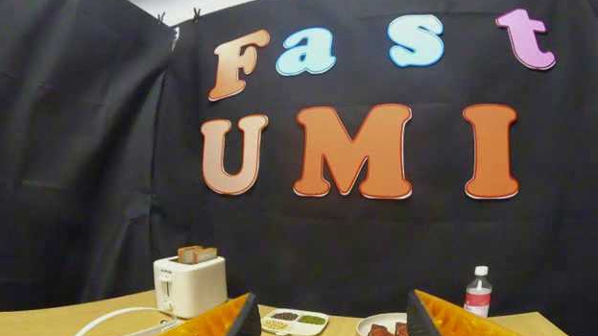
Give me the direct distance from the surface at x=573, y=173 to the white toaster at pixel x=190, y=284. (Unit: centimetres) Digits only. 106
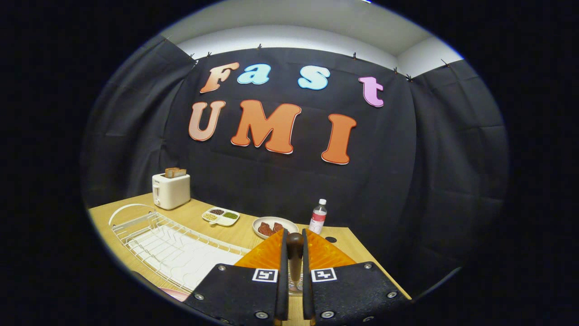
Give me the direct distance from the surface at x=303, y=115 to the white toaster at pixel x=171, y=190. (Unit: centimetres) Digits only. 78
